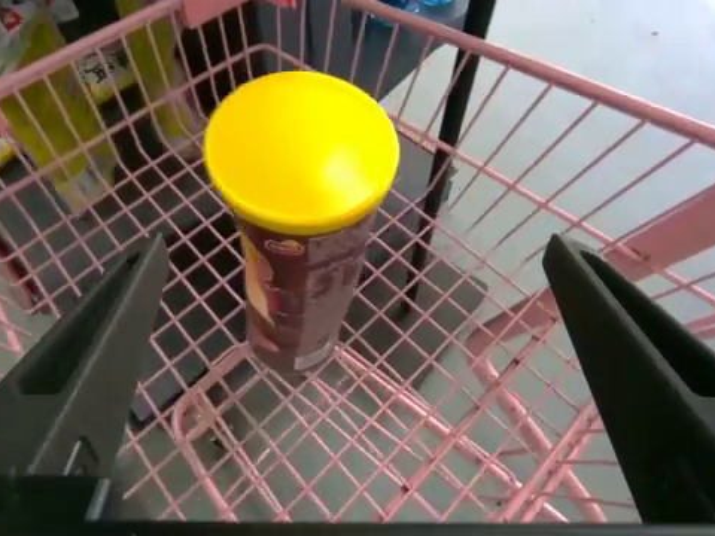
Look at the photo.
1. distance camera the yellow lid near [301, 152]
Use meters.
roughly 0.186 m
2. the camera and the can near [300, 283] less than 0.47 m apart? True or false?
true
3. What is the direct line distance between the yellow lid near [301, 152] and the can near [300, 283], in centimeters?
roughly 6.2 cm
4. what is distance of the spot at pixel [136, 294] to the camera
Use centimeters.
roughly 10.4 cm
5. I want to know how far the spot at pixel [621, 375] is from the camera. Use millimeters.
roughly 97 mm
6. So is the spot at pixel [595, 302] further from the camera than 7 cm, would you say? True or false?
true
